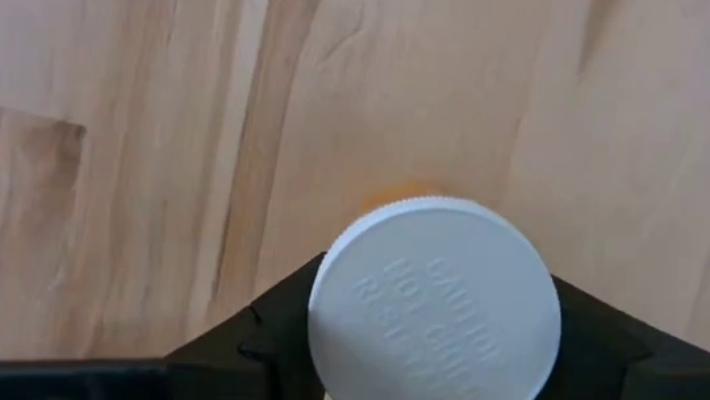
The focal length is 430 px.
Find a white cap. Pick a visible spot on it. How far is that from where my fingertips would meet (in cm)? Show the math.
Where the fingertips would meet: pixel (426, 278), depth ~ 11.0 cm
White cap: pixel (434, 303), depth ~ 7.4 cm
Ahead = object depth - fingertip depth = 7.4 - 11.0 = -3.6 cm
Right of the fingertips ~ -0.2 cm
Down from the fingertips ~ -0.2 cm
Straight-line distance = sqrt(ahead**2 + right**2 + down**2) = sqrt((-3.6)**2 + (-0.2)**2 + (-0.2)**2) = 3.6 cm
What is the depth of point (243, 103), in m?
0.13
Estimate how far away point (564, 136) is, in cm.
14.7
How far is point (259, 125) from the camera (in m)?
0.13
